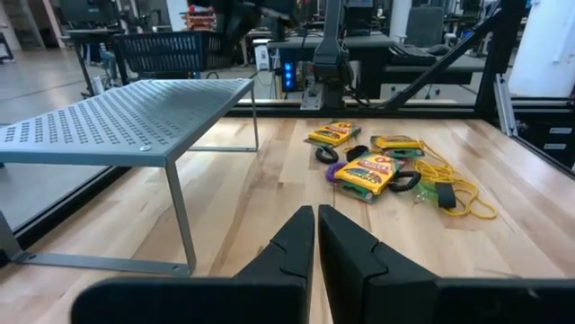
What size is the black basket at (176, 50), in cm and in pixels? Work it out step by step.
Actual span: about 14.9 cm
Edges: (122, 54), (230, 50)
Apparent span = sqrt((230 - 122)^2 + (54 - 50)^2) = 108 px
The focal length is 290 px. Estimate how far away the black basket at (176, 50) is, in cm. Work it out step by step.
Depth = focal length * actual span / apparent span = 290 * 14.9 / 108 = 40.0 cm
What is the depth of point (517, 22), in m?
0.596
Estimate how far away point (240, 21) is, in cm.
42.1
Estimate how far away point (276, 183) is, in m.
0.459
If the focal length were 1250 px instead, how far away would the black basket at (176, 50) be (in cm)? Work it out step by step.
Depth = focal length * actual span / apparent span = 1250 * 14.9 / 108 = 172.5 cm
